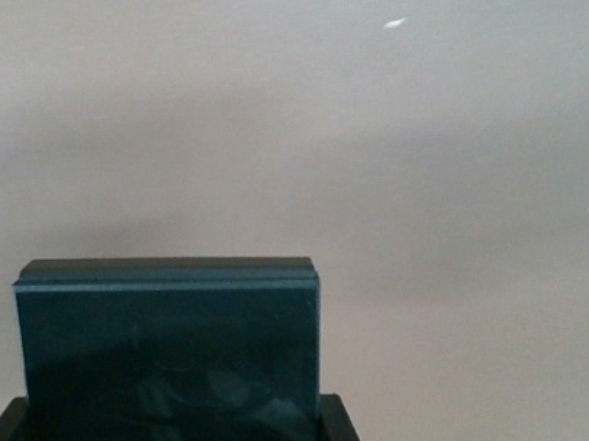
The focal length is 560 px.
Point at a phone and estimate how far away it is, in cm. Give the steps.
Pixel: (173, 367)
Opposite edges: (29, 406), (318, 406)
Apparent size = 318 - 29 = 289 px
Physical size: about 6.7 cm
Depth = focal length * physical size / apparent size = 560 * 6.7 / 289 = 13.0 cm
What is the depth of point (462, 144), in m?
0.27
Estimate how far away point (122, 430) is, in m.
0.13
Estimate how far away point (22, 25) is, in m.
0.25
